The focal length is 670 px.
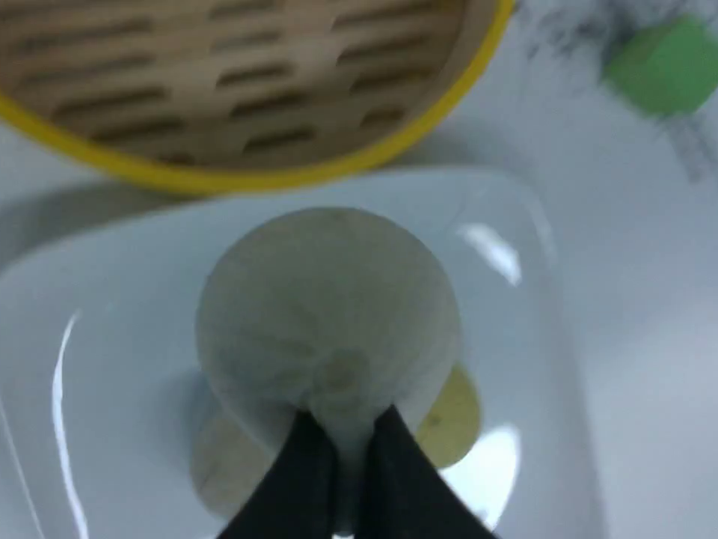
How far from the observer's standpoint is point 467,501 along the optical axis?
0.315m

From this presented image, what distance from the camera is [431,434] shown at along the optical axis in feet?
0.848

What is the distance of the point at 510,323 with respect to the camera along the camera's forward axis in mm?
307

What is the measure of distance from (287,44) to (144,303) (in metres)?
0.113

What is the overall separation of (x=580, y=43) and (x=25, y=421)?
28.8 centimetres

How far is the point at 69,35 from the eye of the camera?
22.9 cm

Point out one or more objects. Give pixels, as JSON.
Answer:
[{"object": "off-white steamed bun", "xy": [327, 307]}]

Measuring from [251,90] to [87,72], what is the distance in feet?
0.189

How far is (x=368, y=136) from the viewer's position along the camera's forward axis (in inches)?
10.12

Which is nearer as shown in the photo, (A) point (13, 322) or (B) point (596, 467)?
(A) point (13, 322)

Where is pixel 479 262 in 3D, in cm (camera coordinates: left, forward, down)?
(-5.2, 30.0, -0.3)

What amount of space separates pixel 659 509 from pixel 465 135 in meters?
0.218

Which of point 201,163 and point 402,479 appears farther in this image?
point 201,163

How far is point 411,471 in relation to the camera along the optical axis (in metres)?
0.092

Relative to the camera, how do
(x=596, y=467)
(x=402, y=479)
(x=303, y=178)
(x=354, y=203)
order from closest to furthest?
(x=402, y=479) → (x=303, y=178) → (x=354, y=203) → (x=596, y=467)

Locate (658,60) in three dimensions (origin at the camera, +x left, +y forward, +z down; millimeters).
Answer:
(-127, 299, -89)

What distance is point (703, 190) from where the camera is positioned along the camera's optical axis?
346 millimetres

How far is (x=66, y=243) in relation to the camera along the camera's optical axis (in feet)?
0.797
